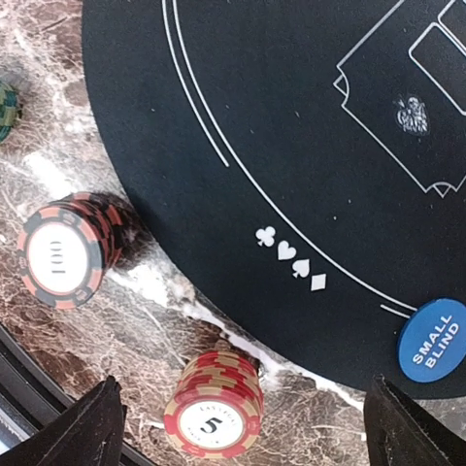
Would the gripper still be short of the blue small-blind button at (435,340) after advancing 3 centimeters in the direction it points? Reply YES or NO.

YES

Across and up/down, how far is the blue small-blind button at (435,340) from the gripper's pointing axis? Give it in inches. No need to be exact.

4 to the right, then 1 down

